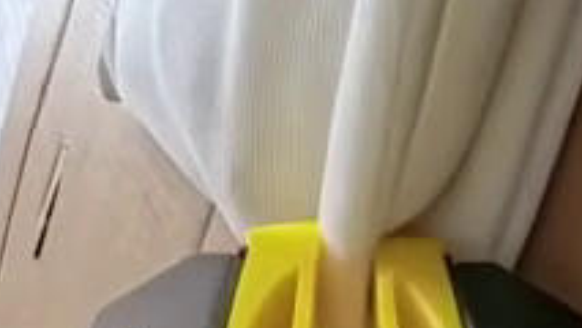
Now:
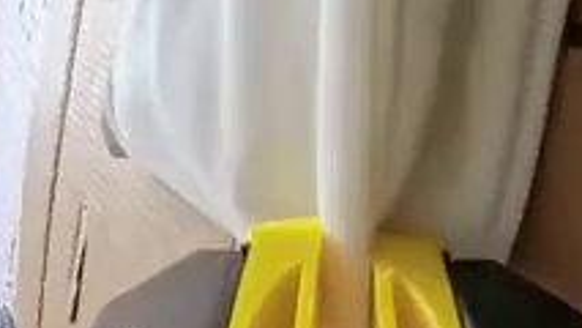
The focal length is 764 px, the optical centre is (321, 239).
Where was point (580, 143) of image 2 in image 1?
out of view
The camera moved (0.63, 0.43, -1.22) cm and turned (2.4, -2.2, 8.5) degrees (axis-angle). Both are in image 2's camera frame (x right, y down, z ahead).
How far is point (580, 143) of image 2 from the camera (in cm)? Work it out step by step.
Match in image 1: out of view, so can't triangulate
Depth by eye: about 23.5 cm
